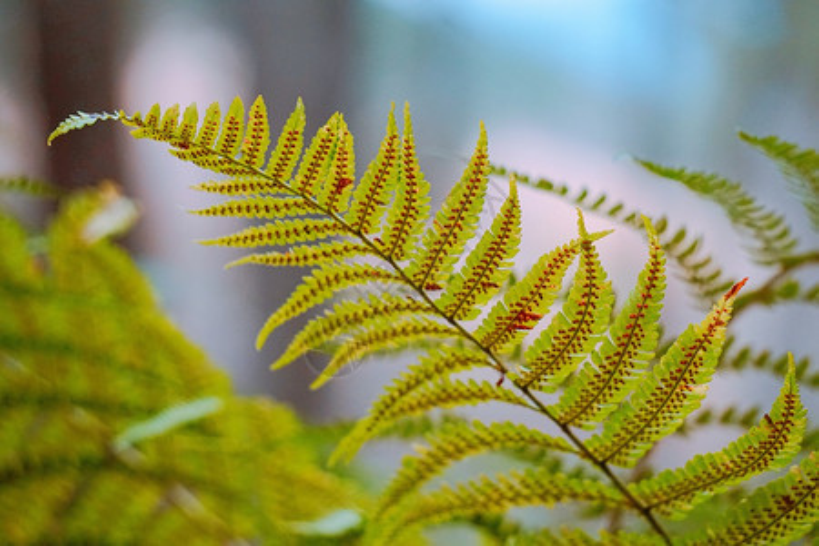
Query: What is the real-world size of the fern leaflet @ [619, 350] at its longest?
Result: 6.0 centimeters.
Query: need width of the fern leaflet @ [619, 350]
Result: 1.4 centimeters.
